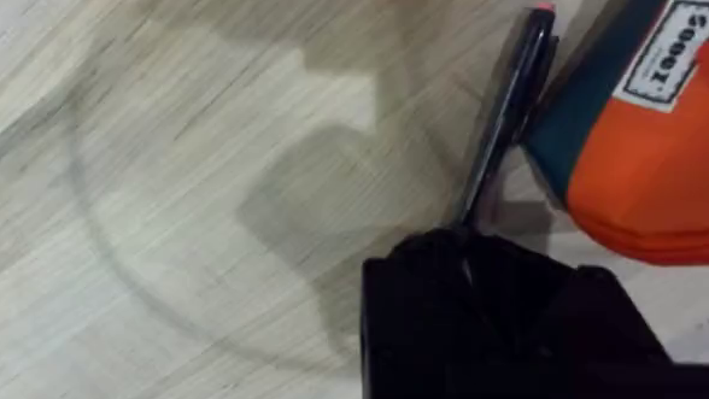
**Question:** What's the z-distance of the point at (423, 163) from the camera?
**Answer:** 19.9 centimeters.

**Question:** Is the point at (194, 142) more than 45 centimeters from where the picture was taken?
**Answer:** No.

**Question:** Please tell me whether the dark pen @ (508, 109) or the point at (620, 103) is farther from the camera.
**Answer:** The dark pen @ (508, 109).

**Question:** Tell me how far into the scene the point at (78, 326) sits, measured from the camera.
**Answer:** 22.0 centimeters.

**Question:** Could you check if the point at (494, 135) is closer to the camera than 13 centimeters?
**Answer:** No.

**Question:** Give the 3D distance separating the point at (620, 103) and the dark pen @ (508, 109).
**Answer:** 4.3 centimeters.

